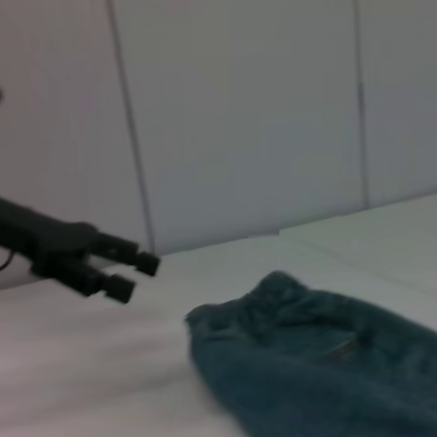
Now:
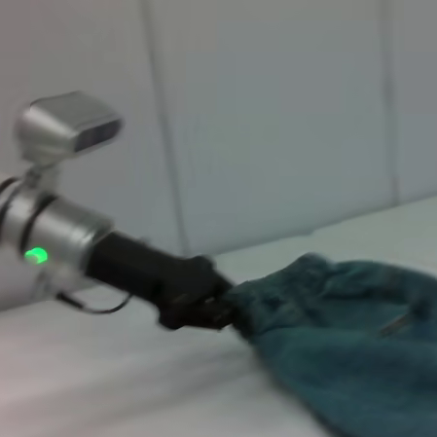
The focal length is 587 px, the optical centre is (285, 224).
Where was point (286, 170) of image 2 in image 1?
[257, 168]
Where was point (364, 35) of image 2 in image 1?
[343, 36]
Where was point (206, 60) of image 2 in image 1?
[180, 54]
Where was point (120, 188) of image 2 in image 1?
[85, 179]
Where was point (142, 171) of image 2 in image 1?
[109, 163]
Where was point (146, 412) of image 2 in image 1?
[82, 422]
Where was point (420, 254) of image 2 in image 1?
[379, 265]
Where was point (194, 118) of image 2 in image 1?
[164, 112]
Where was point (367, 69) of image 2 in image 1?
[344, 71]
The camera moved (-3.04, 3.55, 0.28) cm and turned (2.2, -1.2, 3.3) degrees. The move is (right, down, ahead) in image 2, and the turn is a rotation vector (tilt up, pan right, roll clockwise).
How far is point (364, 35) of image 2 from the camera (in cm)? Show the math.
Match in image 1: (343, 36)
Lens distortion: small
Without the rotation = (343, 36) rotated by (-2.2, 1.2, -3.3) degrees = (345, 57)
Parallax in y = 57 - 35 = 22 px
Pixels from centre = 57 - 224 = -167 px
Depth = (focal length * move down - pixels from centre * move ahead) / parallax = (587 * 3.55 - (-167) * 0.28) / 22 = (2083.85 - (-46.76)) / 22 = 2130.61 / 22 = 96.8 cm
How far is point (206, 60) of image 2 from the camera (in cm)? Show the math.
Match in image 1: (180, 54)
Lens distortion: small
Without the rotation = (180, 54) rotated by (-2.2, 1.2, -3.3) degrees = (185, 85)
Parallax in y = 85 - 60 = 25 px
Pixels from centre = 85 - 224 = -139 px
Depth = (focal length * move down - pixels from centre * move ahead) / parallax = (587 * 3.55 - (-139) * 0.28) / 25 = (2083.85 - (-38.92)) / 25 = 2122.77 / 25 = 84.9 cm
